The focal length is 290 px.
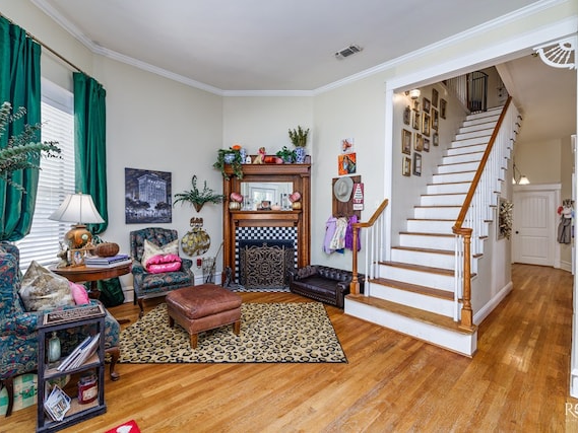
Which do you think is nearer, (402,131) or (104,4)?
(104,4)

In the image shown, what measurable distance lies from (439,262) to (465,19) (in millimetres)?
2669

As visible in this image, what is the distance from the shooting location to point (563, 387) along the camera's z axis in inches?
82.6

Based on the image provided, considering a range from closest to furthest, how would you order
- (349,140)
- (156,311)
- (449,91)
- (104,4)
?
(104,4) < (156,311) < (349,140) < (449,91)

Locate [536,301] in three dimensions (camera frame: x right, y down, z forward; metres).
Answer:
(3.61, 1.24, 4.17)

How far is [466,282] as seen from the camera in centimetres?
273

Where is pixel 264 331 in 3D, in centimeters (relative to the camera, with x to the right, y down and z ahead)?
(-25, 120, 306)

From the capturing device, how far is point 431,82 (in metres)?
3.67

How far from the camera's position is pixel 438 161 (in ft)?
16.6

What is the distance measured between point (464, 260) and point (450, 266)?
82 centimetres

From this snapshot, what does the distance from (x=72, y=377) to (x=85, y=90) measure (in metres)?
3.00

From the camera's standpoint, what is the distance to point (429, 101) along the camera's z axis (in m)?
4.68

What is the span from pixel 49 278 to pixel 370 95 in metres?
4.18

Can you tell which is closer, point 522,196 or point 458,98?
point 458,98

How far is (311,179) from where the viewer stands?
4985 mm

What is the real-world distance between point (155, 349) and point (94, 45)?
3667mm

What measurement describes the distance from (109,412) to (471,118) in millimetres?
7117

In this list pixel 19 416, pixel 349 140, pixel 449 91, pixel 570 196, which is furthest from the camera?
pixel 570 196

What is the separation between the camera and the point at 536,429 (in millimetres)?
1708

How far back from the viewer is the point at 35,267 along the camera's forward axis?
208 cm

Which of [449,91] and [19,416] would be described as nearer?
[19,416]

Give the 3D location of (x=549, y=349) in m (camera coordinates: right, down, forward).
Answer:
(2.44, 1.25, 2.69)

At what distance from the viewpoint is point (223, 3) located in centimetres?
283
